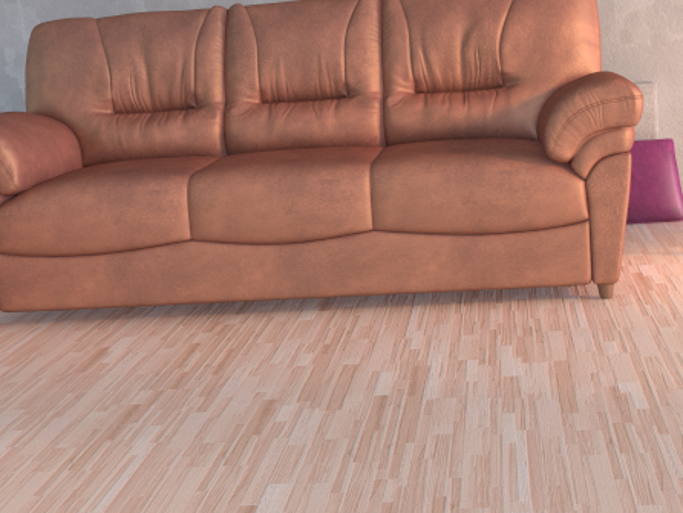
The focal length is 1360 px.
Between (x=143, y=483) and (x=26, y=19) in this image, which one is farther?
(x=26, y=19)

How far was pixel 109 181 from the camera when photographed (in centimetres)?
418

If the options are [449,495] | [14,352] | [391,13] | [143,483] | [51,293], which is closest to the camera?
[449,495]

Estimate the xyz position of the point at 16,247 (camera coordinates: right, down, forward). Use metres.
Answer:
(-1.01, -0.03, 4.20)

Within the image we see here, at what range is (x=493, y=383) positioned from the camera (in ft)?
10.7

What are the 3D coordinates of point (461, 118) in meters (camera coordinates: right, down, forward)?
(0.40, -0.46, 4.57)

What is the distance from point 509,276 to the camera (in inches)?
160

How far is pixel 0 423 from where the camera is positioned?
10.5 ft

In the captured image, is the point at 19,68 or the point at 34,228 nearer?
the point at 34,228

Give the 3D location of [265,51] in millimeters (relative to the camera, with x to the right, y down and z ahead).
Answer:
(-266, -719, 4731)

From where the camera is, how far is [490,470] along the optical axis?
2.65 meters

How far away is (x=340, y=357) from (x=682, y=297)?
109cm

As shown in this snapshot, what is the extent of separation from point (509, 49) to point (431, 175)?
819 mm

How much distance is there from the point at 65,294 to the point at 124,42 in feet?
3.52

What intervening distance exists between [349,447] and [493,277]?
4.39 ft

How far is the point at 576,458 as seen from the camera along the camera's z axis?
2.68 m

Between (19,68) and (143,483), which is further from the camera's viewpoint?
(19,68)

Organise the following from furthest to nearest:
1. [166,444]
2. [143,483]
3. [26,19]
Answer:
[26,19] > [166,444] > [143,483]

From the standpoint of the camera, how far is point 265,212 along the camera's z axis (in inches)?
161

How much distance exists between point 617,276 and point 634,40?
6.13ft

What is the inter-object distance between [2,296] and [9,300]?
0.03m

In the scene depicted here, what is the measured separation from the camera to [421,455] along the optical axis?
2.77 m

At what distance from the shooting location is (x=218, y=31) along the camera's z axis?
481 cm
